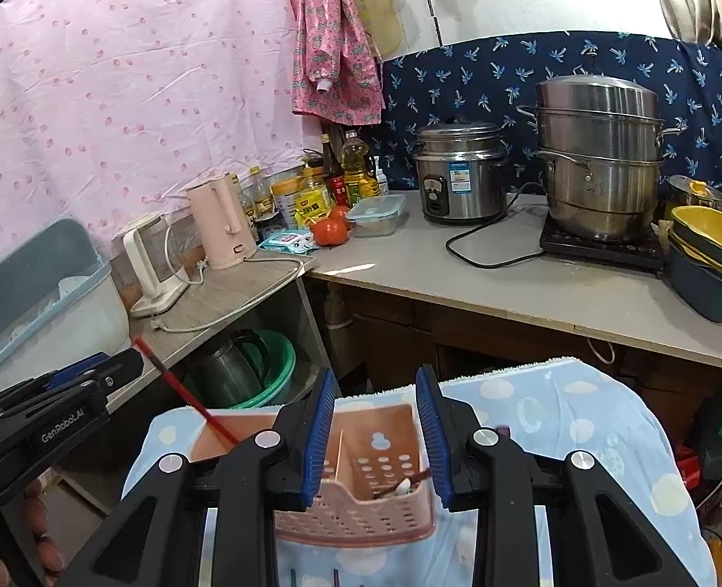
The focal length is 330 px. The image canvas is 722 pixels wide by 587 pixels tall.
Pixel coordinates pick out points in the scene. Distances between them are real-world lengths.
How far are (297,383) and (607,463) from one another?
0.783 meters

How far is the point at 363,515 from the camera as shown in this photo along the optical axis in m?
0.216

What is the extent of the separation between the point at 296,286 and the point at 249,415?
55.3 centimetres

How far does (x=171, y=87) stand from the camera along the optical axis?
0.685 m

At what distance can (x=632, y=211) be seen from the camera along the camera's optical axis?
444mm

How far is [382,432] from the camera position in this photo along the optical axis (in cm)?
24.8

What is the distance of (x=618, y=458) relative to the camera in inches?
9.01

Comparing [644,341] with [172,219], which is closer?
[644,341]

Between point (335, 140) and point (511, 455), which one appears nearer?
point (511, 455)

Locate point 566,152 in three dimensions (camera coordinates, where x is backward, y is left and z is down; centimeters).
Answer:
(-47.6, -37.5, -26.4)

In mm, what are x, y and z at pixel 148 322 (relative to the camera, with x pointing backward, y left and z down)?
(-660, 506, 67)

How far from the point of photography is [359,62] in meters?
0.907

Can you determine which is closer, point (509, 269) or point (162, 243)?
point (509, 269)

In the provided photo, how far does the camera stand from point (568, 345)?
1.676 feet

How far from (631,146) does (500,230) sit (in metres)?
0.410

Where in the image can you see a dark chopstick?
[420,477]

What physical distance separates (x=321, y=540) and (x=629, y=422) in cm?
35.2

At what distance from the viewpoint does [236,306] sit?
63.0cm
